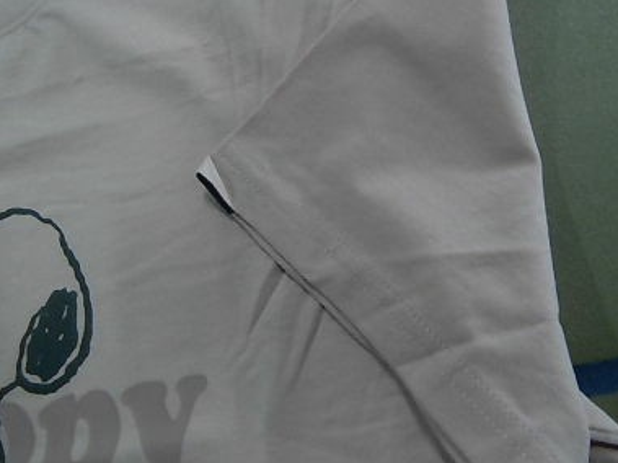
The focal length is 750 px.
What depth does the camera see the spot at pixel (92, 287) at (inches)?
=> 11.9 in.
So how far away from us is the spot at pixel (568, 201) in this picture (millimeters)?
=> Around 245 mm.
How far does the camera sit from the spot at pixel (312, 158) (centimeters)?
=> Somewhere near 27.5 cm.
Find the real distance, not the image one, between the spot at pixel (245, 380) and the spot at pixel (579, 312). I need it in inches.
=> ~4.6 in
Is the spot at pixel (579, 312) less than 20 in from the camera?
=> yep
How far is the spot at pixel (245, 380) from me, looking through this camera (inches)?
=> Somewhere near 10.7 in.
